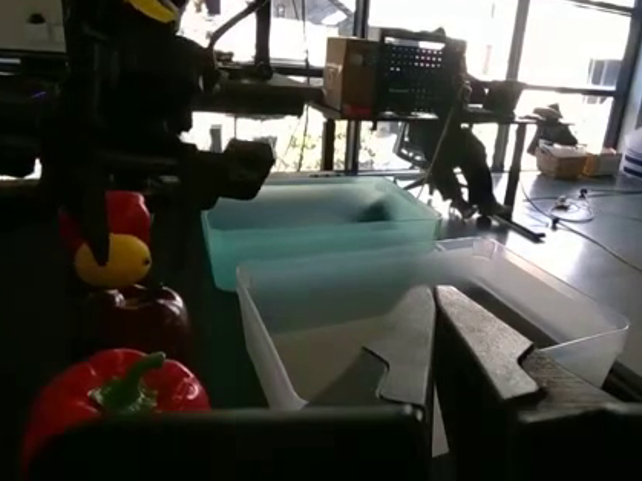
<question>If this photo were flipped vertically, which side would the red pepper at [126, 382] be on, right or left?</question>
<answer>left</answer>
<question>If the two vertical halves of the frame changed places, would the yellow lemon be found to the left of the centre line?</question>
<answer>no</answer>
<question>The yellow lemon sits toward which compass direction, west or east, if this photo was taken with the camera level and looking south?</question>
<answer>east</answer>
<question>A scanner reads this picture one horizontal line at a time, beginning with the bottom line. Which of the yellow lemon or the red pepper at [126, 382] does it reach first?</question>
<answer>the red pepper</answer>
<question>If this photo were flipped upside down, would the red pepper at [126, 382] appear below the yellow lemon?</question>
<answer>no</answer>
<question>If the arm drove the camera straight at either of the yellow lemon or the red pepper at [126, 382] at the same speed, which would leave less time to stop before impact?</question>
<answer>the red pepper</answer>
